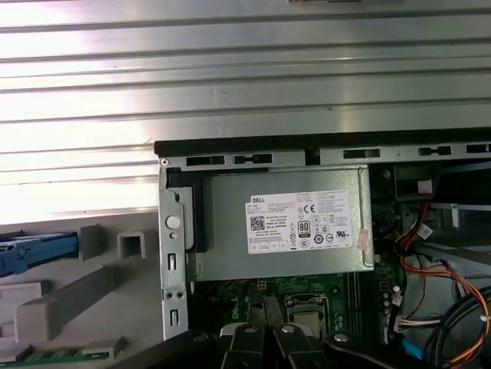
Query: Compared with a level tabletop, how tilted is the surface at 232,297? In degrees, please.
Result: 5 deg
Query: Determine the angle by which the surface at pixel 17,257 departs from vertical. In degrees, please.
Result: 4 deg
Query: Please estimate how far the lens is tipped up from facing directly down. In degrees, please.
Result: 4 deg
